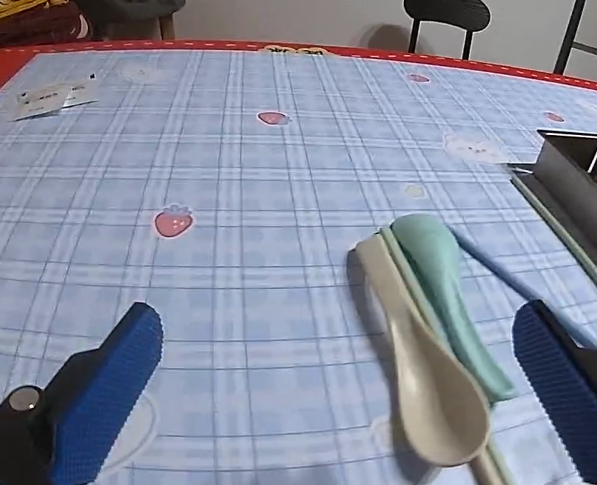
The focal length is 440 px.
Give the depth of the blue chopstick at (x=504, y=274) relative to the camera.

Maybe 25.8 cm.

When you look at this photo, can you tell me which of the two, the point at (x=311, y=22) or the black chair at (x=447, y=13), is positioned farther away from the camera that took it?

The point at (x=311, y=22) is the more distant one.

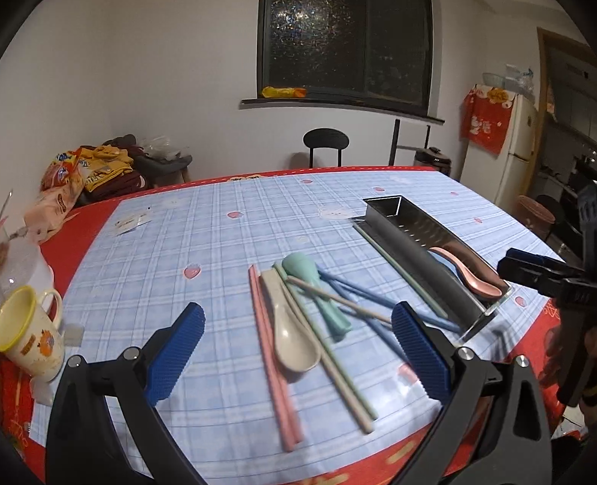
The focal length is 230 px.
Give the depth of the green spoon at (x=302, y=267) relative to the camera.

Maybe 28.9 cm.

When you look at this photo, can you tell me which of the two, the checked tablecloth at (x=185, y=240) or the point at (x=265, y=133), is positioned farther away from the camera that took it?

The point at (x=265, y=133) is the more distant one.

